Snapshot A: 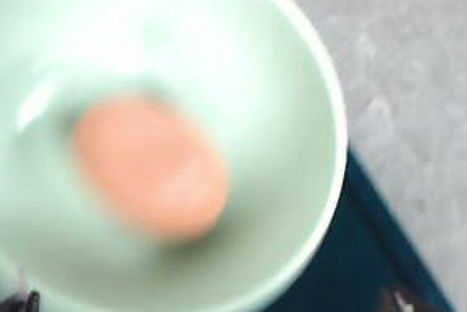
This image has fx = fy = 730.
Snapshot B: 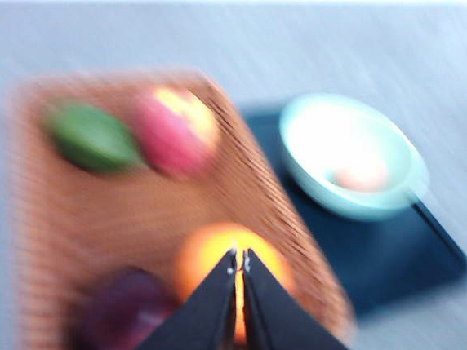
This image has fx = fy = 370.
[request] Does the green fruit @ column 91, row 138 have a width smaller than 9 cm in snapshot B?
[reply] yes
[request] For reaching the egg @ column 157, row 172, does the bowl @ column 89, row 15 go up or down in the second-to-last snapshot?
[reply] down
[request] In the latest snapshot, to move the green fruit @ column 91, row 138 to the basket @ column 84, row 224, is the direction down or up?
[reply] down
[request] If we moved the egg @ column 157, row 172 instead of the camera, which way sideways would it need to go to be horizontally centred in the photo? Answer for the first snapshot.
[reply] right
